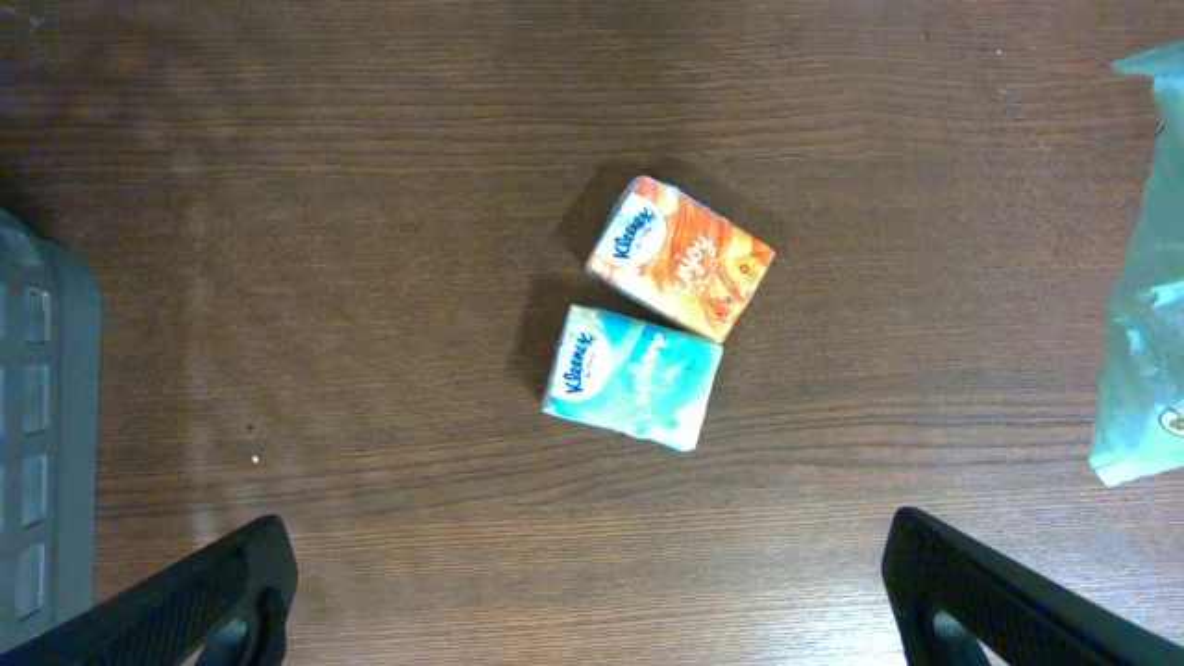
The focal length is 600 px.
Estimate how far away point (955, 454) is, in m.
0.313
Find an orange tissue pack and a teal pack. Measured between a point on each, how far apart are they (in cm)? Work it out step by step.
Orange tissue pack: pixel (685, 261), depth ~ 28.2 cm
Teal pack: pixel (635, 369), depth ~ 27.3 cm
Difference across the image ~ 5.5 cm
Depth difference = 28.2 - 27.3 = 0.9 cm
Distance = sqrt(difference across the image**2 + depth difference**2) = sqrt(5.5**2 + 0.9**2) = 5.6 cm
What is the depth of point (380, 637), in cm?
29.2
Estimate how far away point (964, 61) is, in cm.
32.1
